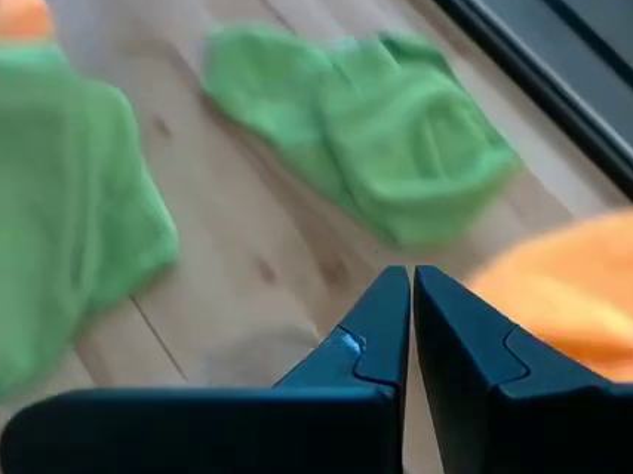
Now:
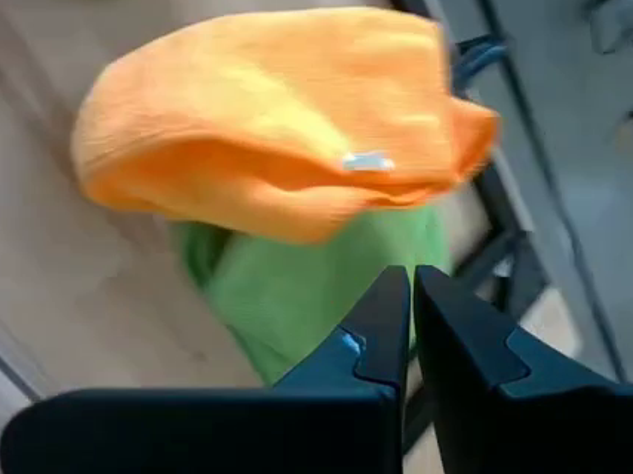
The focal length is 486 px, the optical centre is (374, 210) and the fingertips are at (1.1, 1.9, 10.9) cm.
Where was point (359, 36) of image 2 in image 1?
[624, 239]
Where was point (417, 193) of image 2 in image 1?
out of view
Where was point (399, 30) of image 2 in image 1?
out of view
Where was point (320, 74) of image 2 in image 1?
[602, 275]
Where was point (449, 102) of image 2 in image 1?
out of view
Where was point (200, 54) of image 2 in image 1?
[507, 278]
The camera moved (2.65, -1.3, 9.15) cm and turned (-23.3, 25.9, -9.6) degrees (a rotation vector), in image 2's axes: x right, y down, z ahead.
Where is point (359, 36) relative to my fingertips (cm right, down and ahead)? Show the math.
Same point in image 1: (624, 239)
Lens distortion: small
With the camera's turn undone = (624, 239) rotated by (23.3, -25.9, 9.6) degrees = (398, 62)
Disparity in x = 398 − 359 = 39 px
Pixels from centre = 398 − 374 = 24 px
Depth = (focal length × move right − pixels from centre × move ahead) ÷ disparity = (486 × 2.65 − 24 × 9.15) ÷ 39 = (1287.9 − 219.6) ÷ 39 = 1068.3 ÷ 39 = 27.4 cm
Right of the camera = (x − centre x) × depth ÷ focal length = (359 − 374) × 27.4 ÷ 486 = -0.8 cm
Down from the camera = (y − centre y) × depth ÷ focal length = (36 − 210) × 27.4 ÷ 486 = -9.8 cm
From the fingertips = (right, down, depth) − fingertips = (-0.8, -9.8, 27.4) − (1.1, 1.9, 10.9) = (-1.9, -11.7, 16.5) cm
Would closing now pinch that exact spot? no
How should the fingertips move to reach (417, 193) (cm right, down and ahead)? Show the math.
Same point in image 1: out of view, so can't triangulate
Depth by eye ≈ 23.5 cm
Right of the camera = (x − centre x) × depth ÷ focal length = (417 − 374) × 23.5 ÷ 486 = 2.1 cm
Down from the camera = (y − centre y) × depth ÷ focal length = (193 − 210) × 23.5 ÷ 486 = -0.8 cm
From the fingertips = (right, down, depth) − fingertips = (2.1, -0.8, 23.5) − (1.1, 1.9, 10.9) = (1.0, -2.7, 12.6) cm
Would closing now pinch that exact spot? no
